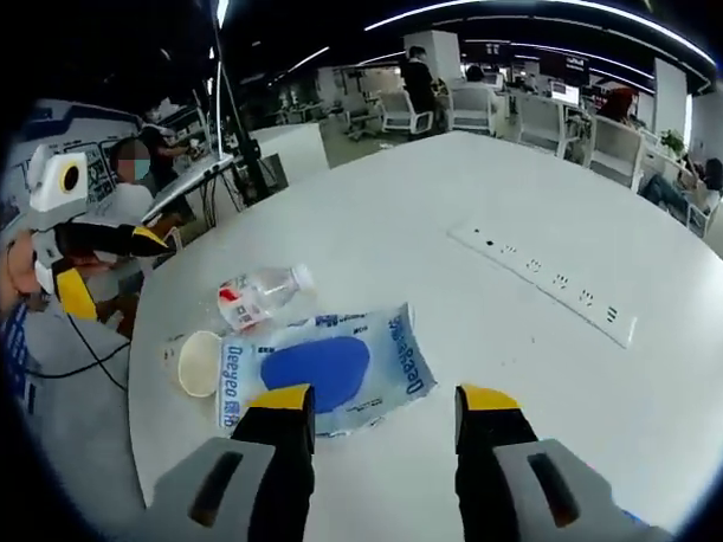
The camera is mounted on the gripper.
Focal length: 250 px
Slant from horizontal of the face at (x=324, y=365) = 1°
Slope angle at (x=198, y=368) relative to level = 84°
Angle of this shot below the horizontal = 41°
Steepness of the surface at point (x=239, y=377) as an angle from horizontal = 38°
